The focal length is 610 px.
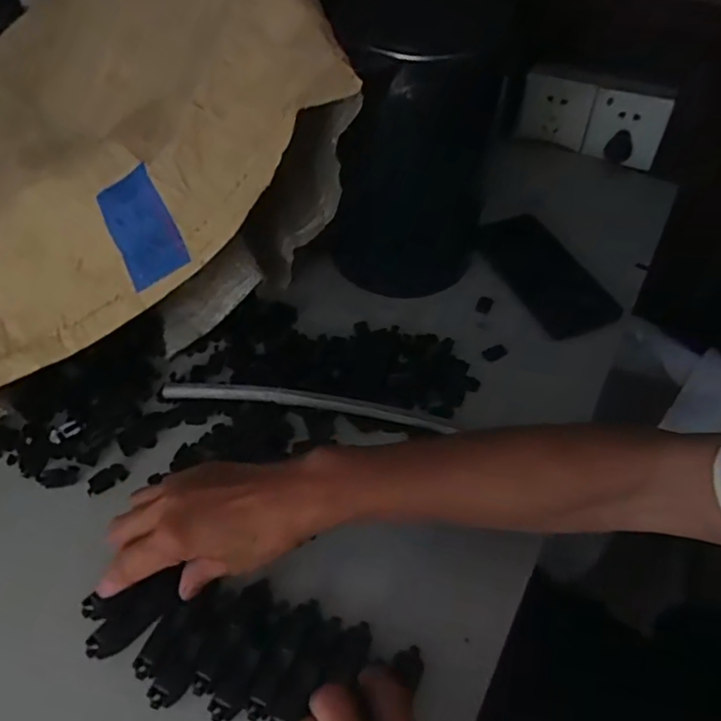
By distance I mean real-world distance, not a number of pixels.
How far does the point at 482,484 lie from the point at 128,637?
245mm

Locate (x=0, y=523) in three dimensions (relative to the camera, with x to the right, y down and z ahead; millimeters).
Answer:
(-261, 118, 440)

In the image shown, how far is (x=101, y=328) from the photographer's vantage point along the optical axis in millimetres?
476

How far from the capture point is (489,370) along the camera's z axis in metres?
0.54

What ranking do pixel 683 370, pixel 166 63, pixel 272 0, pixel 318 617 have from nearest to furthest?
1. pixel 318 617
2. pixel 272 0
3. pixel 166 63
4. pixel 683 370

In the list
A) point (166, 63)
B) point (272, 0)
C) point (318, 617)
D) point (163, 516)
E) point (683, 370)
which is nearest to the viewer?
point (163, 516)

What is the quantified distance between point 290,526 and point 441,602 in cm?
12.9

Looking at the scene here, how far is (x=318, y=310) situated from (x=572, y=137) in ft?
1.39

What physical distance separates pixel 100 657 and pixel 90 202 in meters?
0.34

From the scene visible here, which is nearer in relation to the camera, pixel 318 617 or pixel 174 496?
pixel 174 496

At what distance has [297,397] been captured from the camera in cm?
49.3

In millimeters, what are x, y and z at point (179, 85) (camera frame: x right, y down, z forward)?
(-148, -225, 496)

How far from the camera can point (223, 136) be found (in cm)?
45.6

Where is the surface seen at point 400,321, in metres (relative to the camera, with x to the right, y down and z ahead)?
(0.037, -0.036, 0.562)

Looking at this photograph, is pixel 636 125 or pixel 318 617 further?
pixel 636 125

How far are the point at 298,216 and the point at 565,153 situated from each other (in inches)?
15.07

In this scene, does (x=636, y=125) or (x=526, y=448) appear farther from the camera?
(x=636, y=125)

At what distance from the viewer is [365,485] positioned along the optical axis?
0.36 meters

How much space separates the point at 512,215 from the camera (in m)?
0.64

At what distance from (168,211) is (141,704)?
0.34m

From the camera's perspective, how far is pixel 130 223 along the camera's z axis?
0.47 m

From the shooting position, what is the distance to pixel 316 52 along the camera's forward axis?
1.357ft

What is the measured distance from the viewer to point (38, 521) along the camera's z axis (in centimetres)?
44.1
